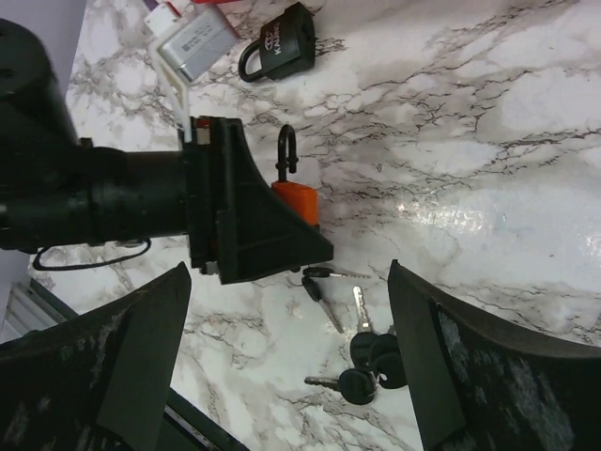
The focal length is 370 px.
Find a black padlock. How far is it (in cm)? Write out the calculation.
Location: (285, 44)
Endpoints: (267, 23), (286, 76)
Size in pixels = sqrt((286 - 267)**2 + (76 - 23)**2) = 56 px
Real size ~ 5.3 cm
Depth = focal length * real size / size in pixels = 370 * 5.3 / 56 = 35.0 cm
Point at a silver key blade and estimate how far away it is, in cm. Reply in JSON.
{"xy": [363, 326], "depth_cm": 28.8}
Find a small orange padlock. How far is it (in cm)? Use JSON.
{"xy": [299, 196], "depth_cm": 25.9}
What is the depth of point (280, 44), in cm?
33.3
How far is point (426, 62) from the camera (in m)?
0.284
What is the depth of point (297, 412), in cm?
31.4
